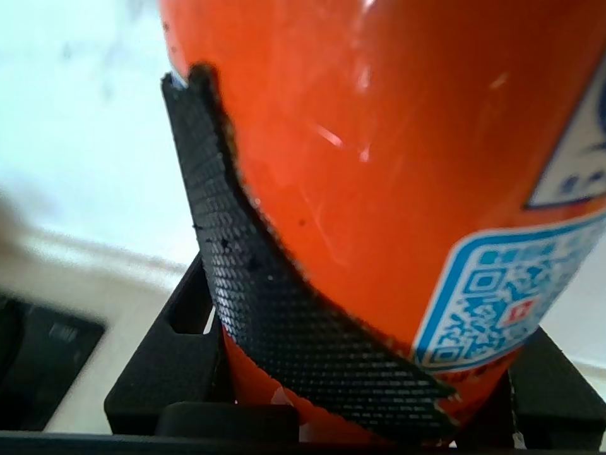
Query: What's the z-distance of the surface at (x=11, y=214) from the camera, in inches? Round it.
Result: approximately 16 in
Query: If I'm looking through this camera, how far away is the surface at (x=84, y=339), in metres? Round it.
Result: approximately 0.42 m
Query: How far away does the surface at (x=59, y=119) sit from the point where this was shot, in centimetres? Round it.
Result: approximately 28 cm
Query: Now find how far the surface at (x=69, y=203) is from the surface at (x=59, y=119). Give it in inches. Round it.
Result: approximately 4 in
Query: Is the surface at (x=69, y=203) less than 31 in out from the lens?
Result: yes
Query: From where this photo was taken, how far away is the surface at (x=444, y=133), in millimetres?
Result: approximately 44 mm
